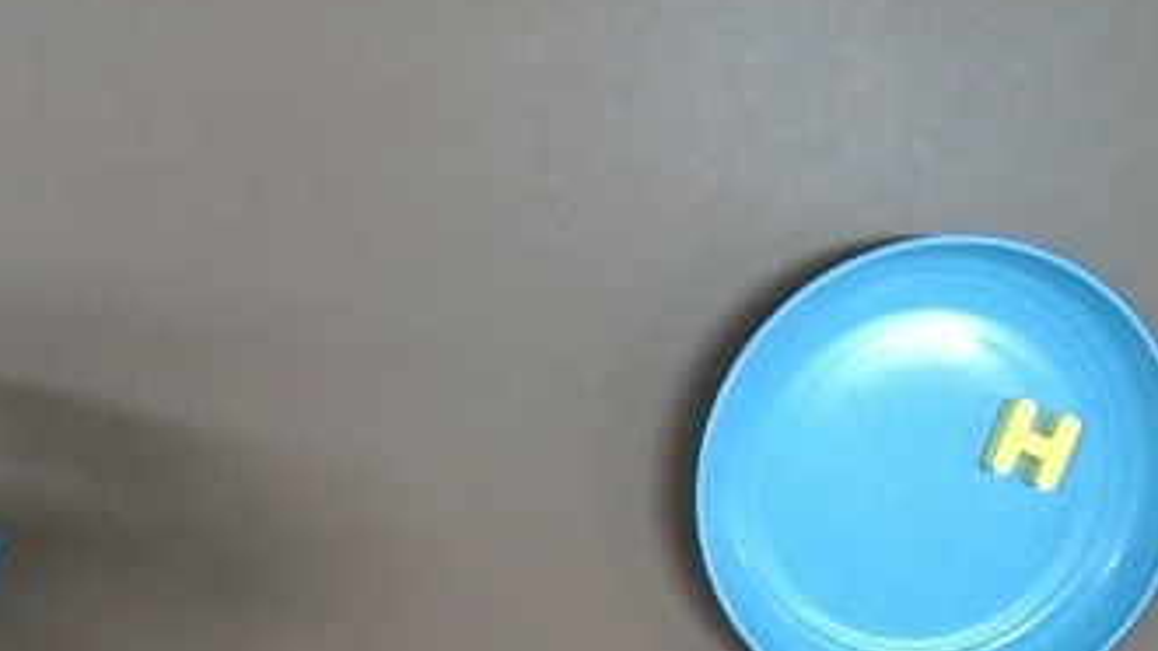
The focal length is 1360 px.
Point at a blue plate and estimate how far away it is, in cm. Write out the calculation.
Pixel: (893, 547)
Edge pixels: (730, 375), (1156, 587)
Apparent span = √((1156 - 730)² + (587 - 375)²) = 476 px
True span ≈ 19.5 cm
Depth = focal length · true span / apparent span = 1360 · 19.5 / 476 = 55.7 cm
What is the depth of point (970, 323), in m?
0.540
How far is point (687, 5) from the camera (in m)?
0.521
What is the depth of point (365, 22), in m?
0.517
